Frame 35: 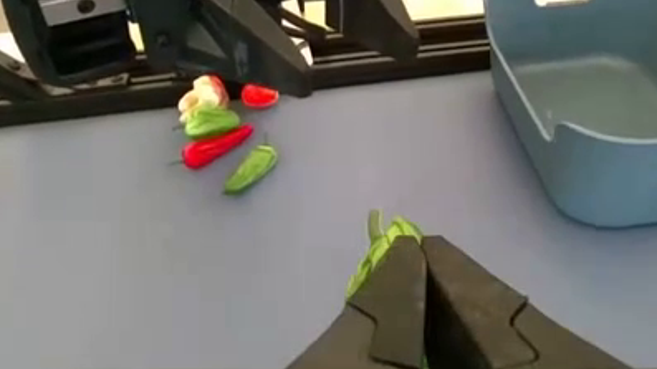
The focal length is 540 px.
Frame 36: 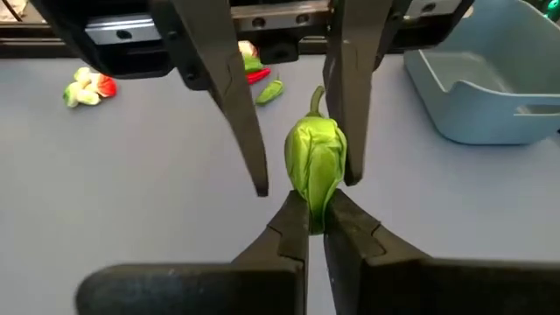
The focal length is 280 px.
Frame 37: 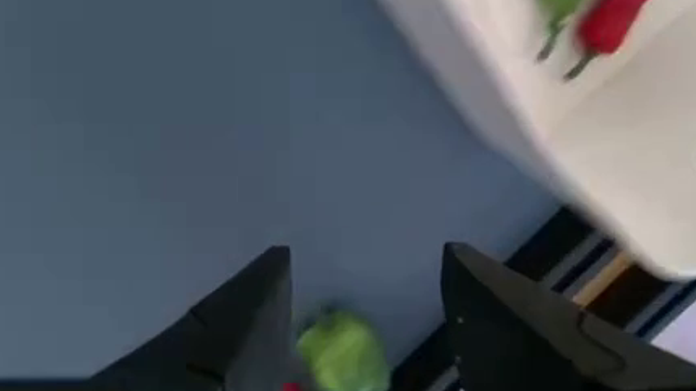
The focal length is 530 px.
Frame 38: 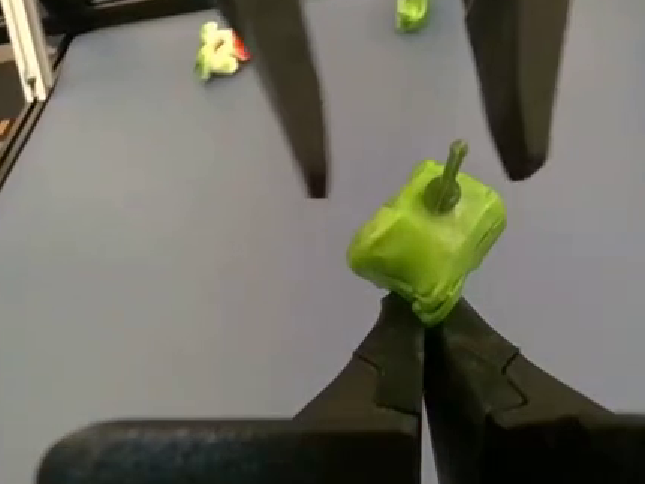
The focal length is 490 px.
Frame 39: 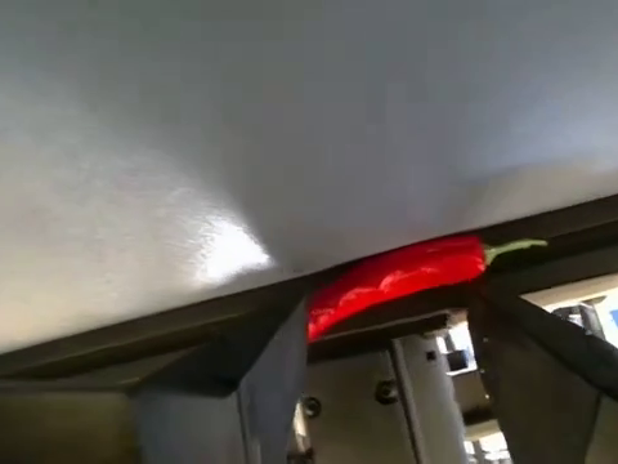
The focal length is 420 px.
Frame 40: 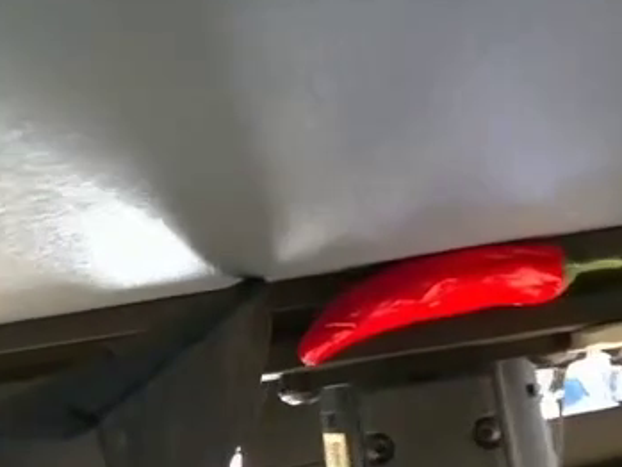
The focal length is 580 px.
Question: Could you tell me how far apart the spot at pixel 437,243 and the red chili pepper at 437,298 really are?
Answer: approx. 1.0 cm

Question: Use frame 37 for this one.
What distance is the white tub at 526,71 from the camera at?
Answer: approx. 19.3 cm

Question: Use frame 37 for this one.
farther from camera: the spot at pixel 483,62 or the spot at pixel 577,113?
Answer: the spot at pixel 577,113

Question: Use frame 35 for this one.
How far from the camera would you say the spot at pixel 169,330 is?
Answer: approx. 28.9 cm

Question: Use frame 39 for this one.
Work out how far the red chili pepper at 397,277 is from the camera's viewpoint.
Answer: approx. 10.1 cm

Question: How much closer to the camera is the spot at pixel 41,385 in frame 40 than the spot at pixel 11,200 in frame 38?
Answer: 32.2 cm

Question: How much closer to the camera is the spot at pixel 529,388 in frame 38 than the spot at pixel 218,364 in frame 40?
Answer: 2.4 cm

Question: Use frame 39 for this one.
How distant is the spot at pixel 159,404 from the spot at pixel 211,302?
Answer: approx. 8.1 cm

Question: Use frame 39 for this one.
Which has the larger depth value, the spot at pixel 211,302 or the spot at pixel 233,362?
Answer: the spot at pixel 211,302

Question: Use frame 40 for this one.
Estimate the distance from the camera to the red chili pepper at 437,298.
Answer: approx. 9.8 cm

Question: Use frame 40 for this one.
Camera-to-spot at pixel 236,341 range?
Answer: approx. 9.1 cm

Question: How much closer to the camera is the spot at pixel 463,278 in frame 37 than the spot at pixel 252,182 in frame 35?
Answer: 28.1 cm

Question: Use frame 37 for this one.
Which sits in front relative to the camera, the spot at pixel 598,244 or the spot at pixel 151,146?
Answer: the spot at pixel 151,146

